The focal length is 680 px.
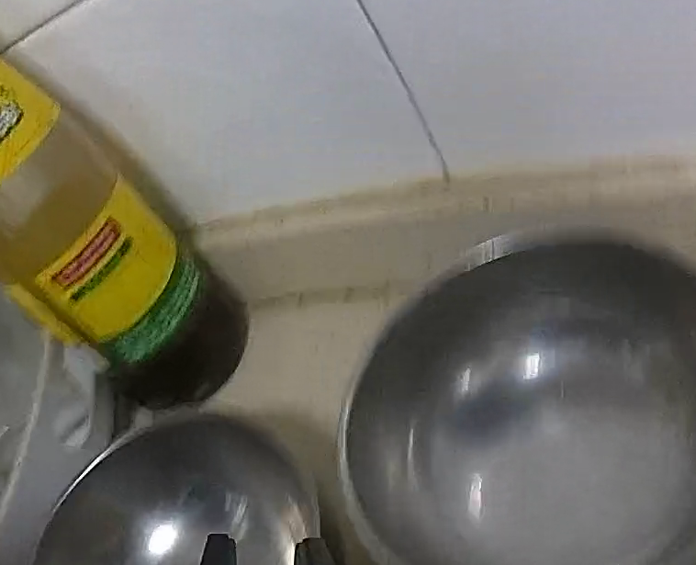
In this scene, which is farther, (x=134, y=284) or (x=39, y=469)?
(x=134, y=284)

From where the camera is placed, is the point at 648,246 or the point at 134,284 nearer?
the point at 648,246

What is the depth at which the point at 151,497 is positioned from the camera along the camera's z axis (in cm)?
21.1

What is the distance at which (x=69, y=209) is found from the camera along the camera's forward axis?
233 mm

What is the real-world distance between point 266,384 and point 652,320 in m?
0.169

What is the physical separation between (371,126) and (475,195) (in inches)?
1.81

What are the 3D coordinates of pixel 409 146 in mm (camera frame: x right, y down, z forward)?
(24, -52, 257)

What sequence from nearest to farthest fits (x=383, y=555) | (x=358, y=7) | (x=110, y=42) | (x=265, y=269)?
(x=383, y=555), (x=358, y=7), (x=110, y=42), (x=265, y=269)

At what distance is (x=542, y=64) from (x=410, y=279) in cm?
11.1

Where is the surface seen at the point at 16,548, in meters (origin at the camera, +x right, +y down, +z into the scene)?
(-0.116, 0.092, 0.207)

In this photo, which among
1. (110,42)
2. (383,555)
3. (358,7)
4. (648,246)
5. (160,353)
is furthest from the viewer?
(160,353)

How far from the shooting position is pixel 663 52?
0.635ft

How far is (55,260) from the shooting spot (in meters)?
0.236

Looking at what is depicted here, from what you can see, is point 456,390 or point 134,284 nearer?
point 456,390

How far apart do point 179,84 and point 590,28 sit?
0.156 meters

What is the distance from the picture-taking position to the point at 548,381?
19.3cm

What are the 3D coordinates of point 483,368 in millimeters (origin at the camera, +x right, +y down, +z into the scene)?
(40, 24, 197)

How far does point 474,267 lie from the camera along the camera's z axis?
0.657ft

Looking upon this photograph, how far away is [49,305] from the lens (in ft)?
0.814

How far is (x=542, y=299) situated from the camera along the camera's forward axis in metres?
0.195

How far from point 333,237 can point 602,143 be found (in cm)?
11.6

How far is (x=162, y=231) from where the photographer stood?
274 mm

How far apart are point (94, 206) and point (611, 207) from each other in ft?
0.611
